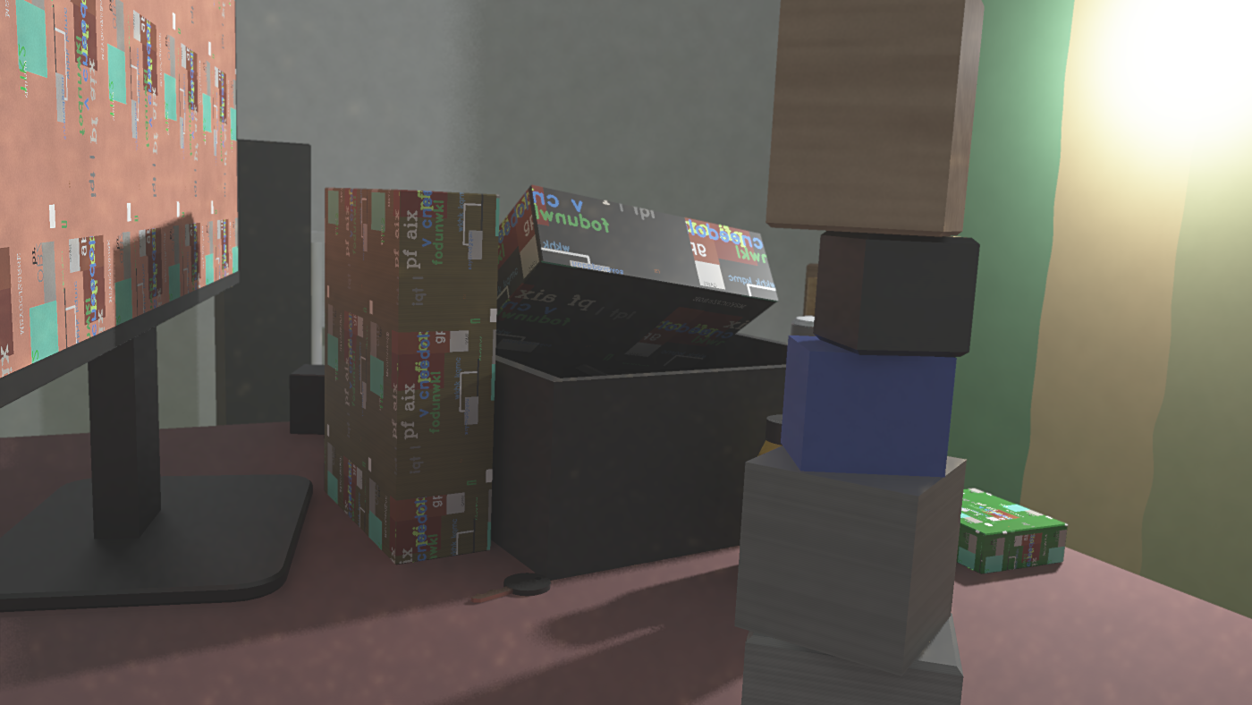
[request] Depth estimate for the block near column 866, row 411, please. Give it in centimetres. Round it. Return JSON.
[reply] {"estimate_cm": 22}
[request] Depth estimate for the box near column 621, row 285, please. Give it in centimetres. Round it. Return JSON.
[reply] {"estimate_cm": 69}
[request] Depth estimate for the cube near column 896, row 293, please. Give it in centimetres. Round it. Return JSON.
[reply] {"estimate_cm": 21}
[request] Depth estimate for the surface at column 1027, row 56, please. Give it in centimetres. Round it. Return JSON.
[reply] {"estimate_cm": 104}
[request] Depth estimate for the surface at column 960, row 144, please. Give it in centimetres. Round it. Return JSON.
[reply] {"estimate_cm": 21}
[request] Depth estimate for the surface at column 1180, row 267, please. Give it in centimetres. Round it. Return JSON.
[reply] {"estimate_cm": 90}
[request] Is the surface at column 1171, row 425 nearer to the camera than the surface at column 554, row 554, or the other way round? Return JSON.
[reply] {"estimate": "surface at column 554, row 554"}
